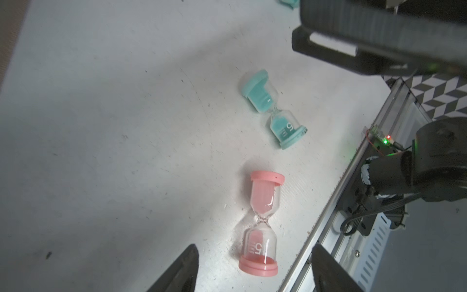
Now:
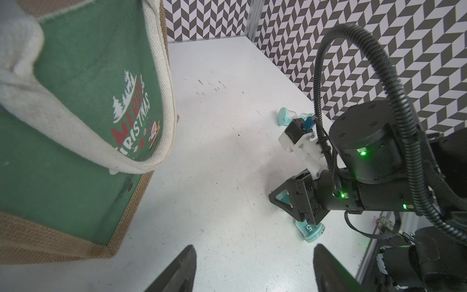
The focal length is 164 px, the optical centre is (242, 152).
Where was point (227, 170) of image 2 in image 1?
[167, 55]
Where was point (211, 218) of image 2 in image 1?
[142, 122]
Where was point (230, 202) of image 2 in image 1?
[173, 101]
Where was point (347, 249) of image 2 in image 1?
[329, 161]
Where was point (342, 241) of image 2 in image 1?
[324, 152]
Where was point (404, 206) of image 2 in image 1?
moved
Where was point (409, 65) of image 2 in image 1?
out of view
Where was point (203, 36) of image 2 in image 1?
out of view
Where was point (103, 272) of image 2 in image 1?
out of view
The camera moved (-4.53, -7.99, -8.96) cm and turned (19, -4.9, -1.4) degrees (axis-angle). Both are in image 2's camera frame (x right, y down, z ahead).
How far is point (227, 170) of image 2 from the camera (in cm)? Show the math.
Same point in image 1: (167, 55)
Lens distortion: small, but non-square pixels can throw off triangulation
Depth ≈ 34.3 cm
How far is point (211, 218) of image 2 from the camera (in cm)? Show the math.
Same point in image 1: (142, 122)
Lens distortion: small
Without the rotation = (142, 122) rotated by (-19, 4.9, 1.4) degrees = (161, 175)
Parallax in x = 161 − 211 = -50 px
Pixels from centre = 161 − 242 = -81 px
Depth = (focal length × move right − pixels from centre × move ahead) ÷ parallax = (164 × (-4.53) − (-81) × (-8.96)) ÷ (-50) = (-742.92 − 725.76) ÷ (-50) = -1468.68 ÷ (-50) = 29.4 cm
